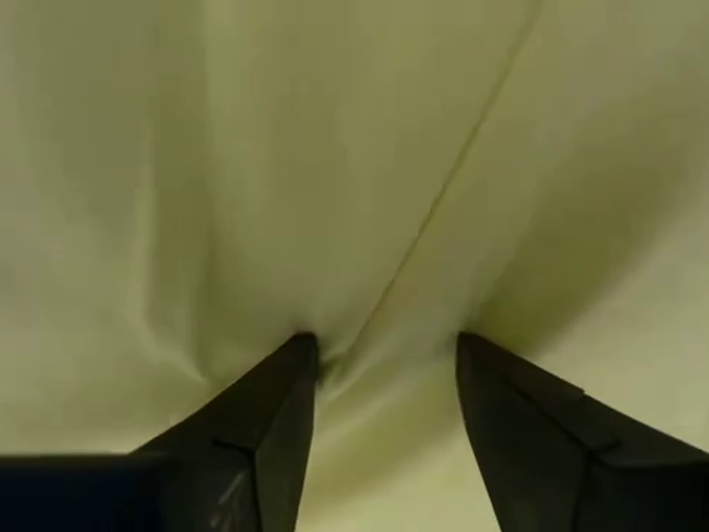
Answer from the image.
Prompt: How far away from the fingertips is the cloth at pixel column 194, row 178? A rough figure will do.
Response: My estimate: 2 in.

